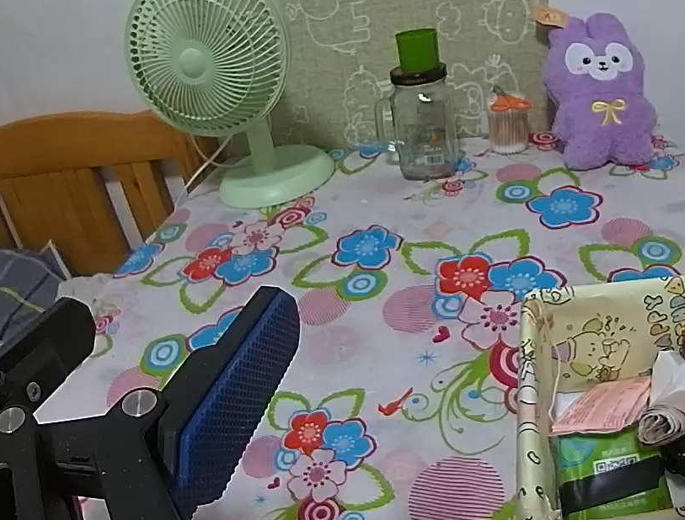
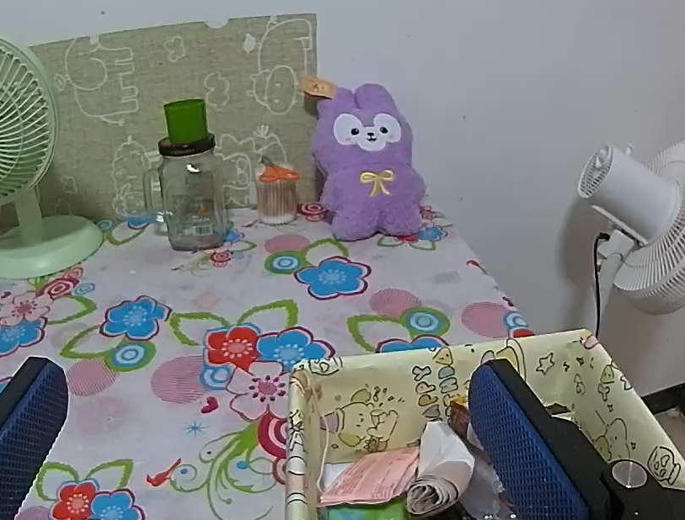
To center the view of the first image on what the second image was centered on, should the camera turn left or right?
right

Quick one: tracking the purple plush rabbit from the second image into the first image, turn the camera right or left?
right

